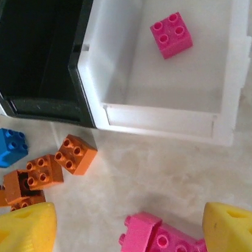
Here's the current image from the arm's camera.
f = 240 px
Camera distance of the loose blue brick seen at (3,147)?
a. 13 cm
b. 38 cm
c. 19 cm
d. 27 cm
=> d. 27 cm
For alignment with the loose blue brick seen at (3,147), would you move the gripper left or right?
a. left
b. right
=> a. left
